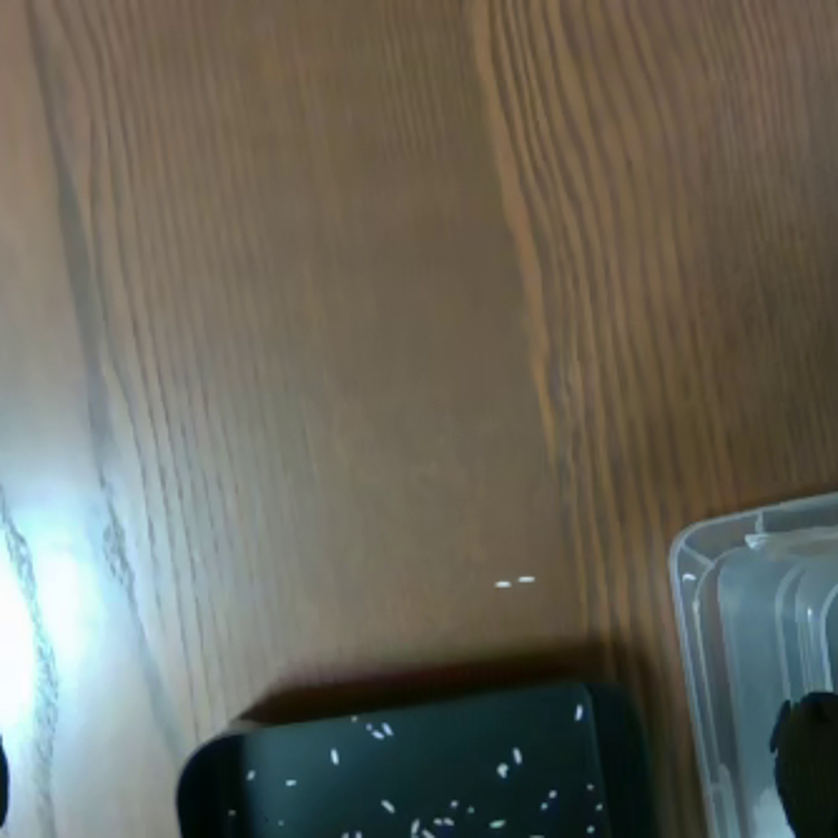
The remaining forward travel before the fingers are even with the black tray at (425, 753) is 20 centimeters.
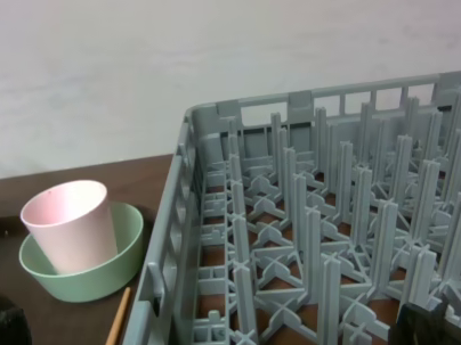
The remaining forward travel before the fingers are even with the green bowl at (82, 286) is 19 centimeters.
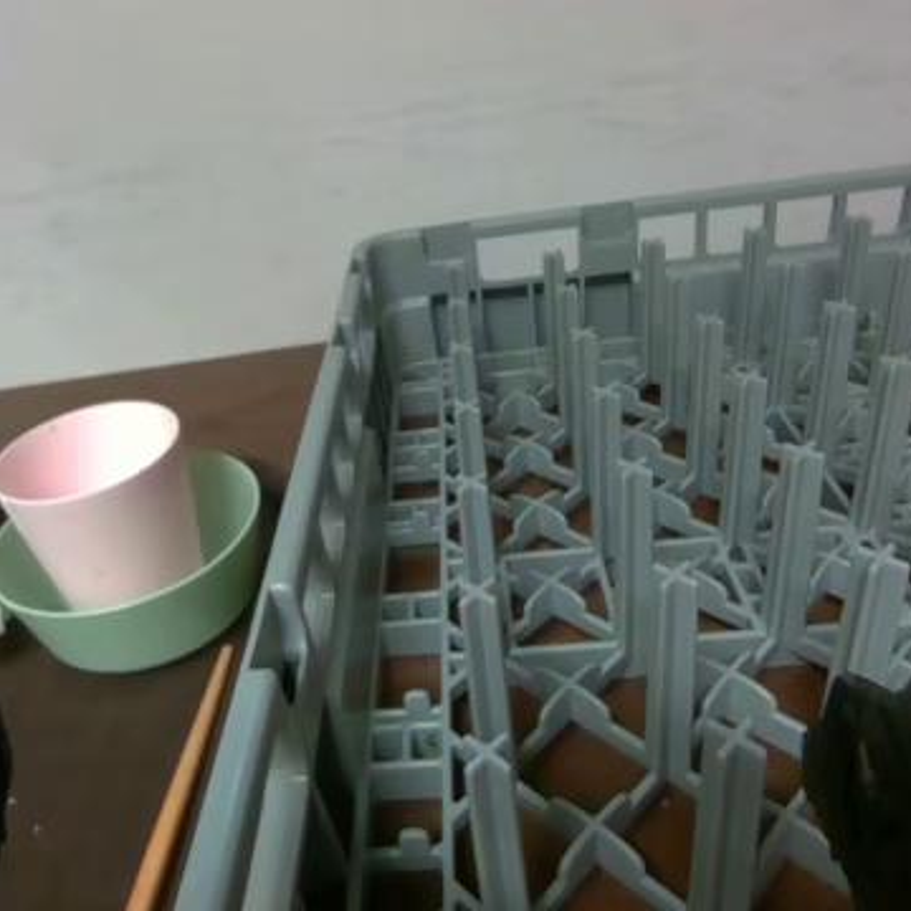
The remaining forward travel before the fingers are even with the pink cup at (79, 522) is 19 centimeters.
